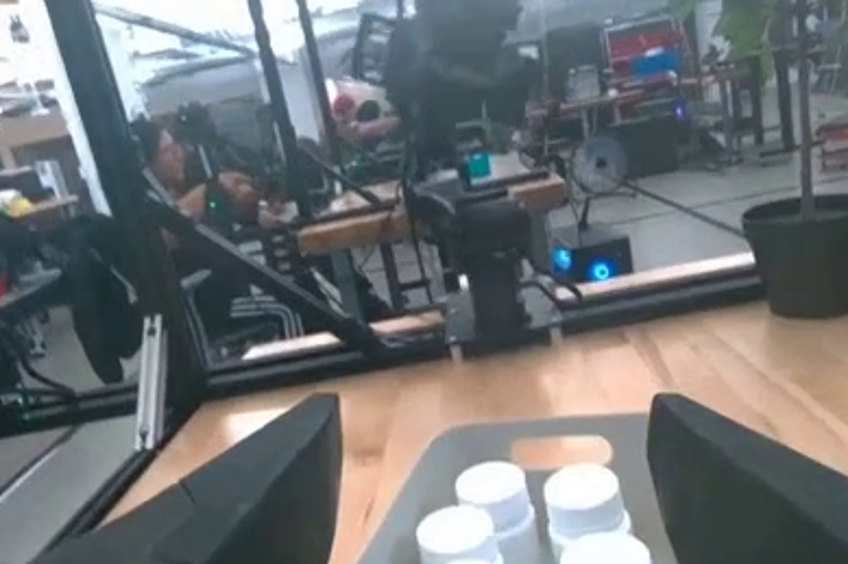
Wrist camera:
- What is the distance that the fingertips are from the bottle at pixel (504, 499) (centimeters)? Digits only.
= 25.6
